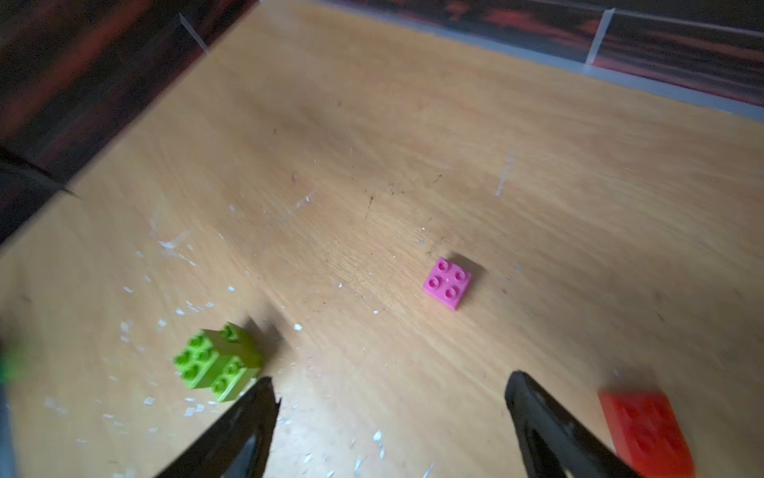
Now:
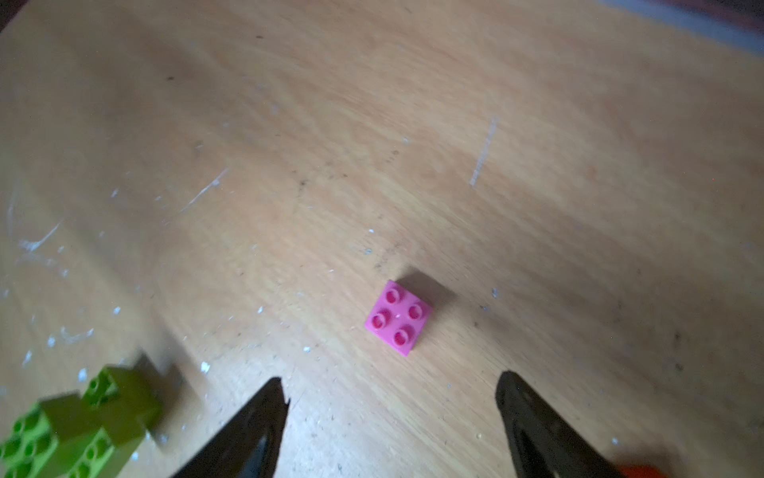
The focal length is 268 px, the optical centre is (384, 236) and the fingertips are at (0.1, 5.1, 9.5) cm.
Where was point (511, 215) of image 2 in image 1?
[527, 215]
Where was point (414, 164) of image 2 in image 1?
[454, 183]
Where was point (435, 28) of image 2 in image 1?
[466, 95]
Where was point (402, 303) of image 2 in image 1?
[450, 271]
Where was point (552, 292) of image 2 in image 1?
[560, 267]
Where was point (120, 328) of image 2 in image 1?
[233, 301]
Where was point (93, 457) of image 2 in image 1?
[231, 373]
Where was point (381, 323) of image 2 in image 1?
[435, 284]
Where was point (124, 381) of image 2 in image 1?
[240, 334]
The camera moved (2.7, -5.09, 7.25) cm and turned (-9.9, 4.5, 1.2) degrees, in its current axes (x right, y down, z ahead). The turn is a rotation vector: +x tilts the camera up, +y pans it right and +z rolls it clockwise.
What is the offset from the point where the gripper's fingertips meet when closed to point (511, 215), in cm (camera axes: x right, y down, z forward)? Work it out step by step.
Same point in image 1: (527, 215)
Lens distortion: small
With the camera's turn undone = (527, 215) rotated by (9.9, -4.5, -1.2) degrees = (504, 166)
Shift in y = 166 - 215 = -49 px
Pixels from centre = 166 - 236 = -70 px
Depth = (focal length * move down - pixels from centre * move ahead) / shift = (268 * (-5.09) - (-70) * 7.25) / (-49) = (-1364.12 - (-507.5)) / (-49) = -856.62 / (-49) = 17.5 cm
Right of the camera = (x - centre x) * depth / focal length = (511 - 384) * 17.5 / 268 = 8.3 cm
Down from the camera = (y - centre y) * depth / focal length = (215 - 236) * 17.5 / 268 = -1.4 cm
Offset = (right, down, depth) - fingertips = (8.3, -1.4, 17.5) - (0.1, 5.1, 9.5) = (8.2, -6.5, 8.0) cm
Would the fingertips close on that exact spot? no
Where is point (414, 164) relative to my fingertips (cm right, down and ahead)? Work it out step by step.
Same point in image 1: (454, 183)
Lens distortion: small
With the camera's turn undone = (454, 183) rotated by (9.9, -4.5, -1.2) degrees = (433, 133)
Shift in y = 133 - 164 = -31 px
Pixels from centre = 133 - 236 = -103 px
Depth = (focal length * move down - pixels from centre * move ahead) / shift = (268 * (-5.09) - (-103) * 7.25) / (-31) = (-1364.12 - (-746.75)) / (-31) = -617.37 / (-31) = 19.9 cm
Right of the camera ~ 2.2 cm
Down from the camera ~ -5.0 cm
Offset = (right, down, depth) - fingertips = (2.2, -5.0, 19.9) - (0.1, 5.1, 9.5) = (2.1, -10.1, 10.4) cm
Would the fingertips close on that exact spot? no
